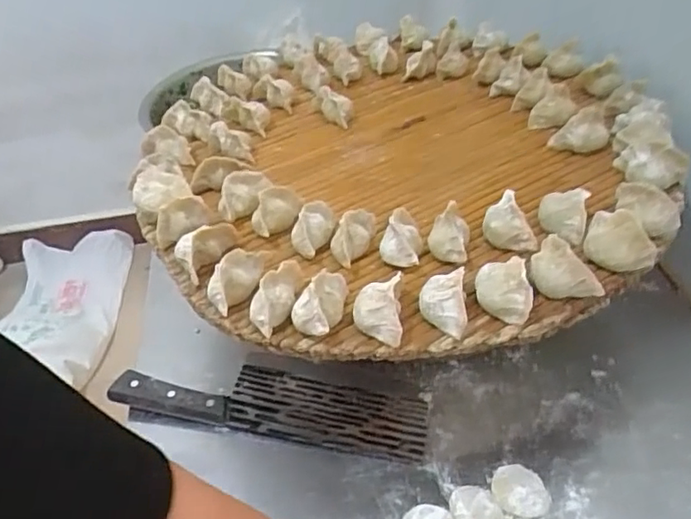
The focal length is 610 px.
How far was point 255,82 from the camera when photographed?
2.336 ft

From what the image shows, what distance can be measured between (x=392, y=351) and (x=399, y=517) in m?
0.166

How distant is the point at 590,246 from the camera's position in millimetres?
463

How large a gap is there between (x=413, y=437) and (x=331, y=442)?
7.5cm

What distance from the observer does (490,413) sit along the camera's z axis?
57.7 centimetres

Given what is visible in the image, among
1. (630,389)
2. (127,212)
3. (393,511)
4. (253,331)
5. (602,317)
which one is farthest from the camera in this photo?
(127,212)

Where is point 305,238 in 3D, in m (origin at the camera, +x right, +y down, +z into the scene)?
(-0.033, -0.017, 0.496)

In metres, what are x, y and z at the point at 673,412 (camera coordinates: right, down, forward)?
(0.299, 0.140, 0.550)

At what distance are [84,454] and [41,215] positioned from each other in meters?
1.891

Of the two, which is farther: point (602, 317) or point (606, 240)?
point (602, 317)

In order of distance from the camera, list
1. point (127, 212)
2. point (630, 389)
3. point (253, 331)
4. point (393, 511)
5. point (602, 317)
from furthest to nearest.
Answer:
point (127, 212) > point (602, 317) > point (630, 389) > point (393, 511) > point (253, 331)

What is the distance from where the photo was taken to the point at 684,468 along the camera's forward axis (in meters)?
0.510

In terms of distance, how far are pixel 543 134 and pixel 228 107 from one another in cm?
33.5

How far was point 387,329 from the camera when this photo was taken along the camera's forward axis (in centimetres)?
42.8

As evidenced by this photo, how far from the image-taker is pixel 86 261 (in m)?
2.000

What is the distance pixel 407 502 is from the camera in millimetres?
515

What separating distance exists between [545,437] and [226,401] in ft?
0.982

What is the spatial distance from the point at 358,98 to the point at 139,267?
1461 millimetres

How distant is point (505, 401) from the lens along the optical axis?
58.3 cm

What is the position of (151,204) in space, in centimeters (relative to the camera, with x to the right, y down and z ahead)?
(-17.0, -4.8, 53.8)

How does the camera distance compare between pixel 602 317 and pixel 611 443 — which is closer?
pixel 611 443

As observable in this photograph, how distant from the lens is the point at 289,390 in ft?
1.970
